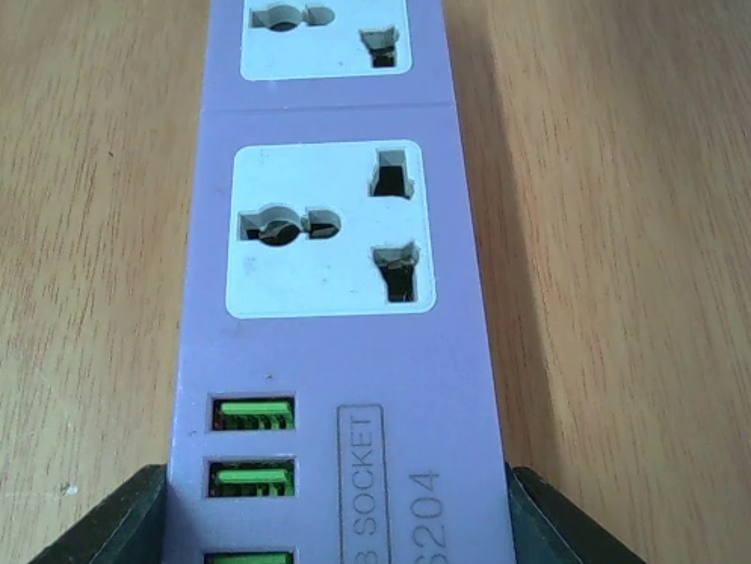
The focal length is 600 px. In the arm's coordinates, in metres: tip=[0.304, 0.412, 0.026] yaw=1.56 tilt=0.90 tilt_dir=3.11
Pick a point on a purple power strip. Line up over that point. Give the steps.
Purple power strip: pixel (392, 523)
Spot straight below the gripper: (336, 499)
Error right in the image ≈ 0.007 m
Error up in the image ≈ -0.005 m
Image right, in the arm's axes = (cos(yaw), sin(yaw)) = (cos(1.56), sin(1.56)) = (0.011, 1.000)
Image up, in the arm's axes = (-sin(yaw), cos(yaw)) = (-1.000, 0.011)
Move = error right * image right + error up * image up = 0.007 * (0.011, 1.000) + (-0.005) * (-1.000, 0.011) = (0.005, 0.007) m
New position = tip + move = (0.304, 0.412) + (0.005, 0.007) = (0.309, 0.419) m
Distance to move = sqrt(0.005^2 + 0.007^2) = 0.009 m
Lined up to begin with (within 0.02 m)? 0.009 < 0.02, so yes
